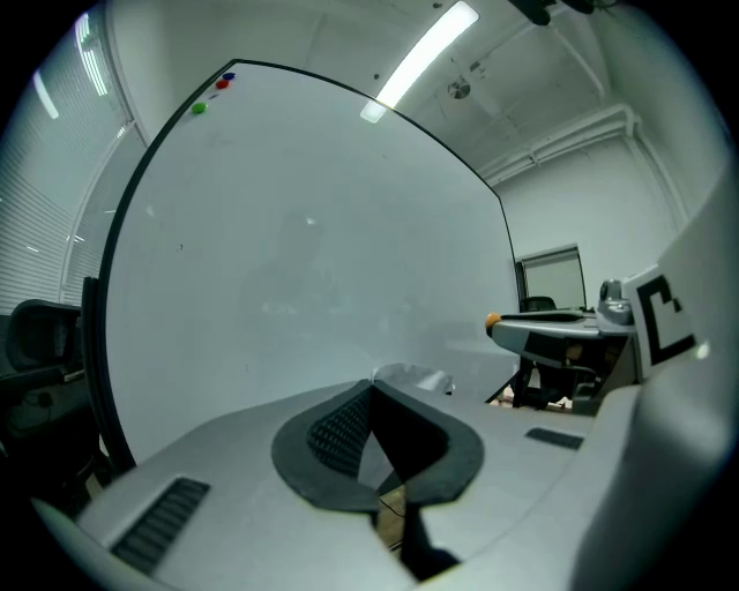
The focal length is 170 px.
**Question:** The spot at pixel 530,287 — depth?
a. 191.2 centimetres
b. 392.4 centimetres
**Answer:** a

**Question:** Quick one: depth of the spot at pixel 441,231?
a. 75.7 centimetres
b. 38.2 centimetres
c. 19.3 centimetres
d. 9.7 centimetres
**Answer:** b

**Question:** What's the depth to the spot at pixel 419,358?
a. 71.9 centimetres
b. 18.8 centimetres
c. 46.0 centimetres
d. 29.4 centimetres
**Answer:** d

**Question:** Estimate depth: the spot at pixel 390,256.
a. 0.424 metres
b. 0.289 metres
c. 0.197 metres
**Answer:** b

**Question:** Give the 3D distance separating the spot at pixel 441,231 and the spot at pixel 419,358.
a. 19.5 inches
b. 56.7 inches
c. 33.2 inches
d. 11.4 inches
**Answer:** d

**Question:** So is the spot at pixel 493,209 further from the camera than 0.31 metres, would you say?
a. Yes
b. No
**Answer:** a

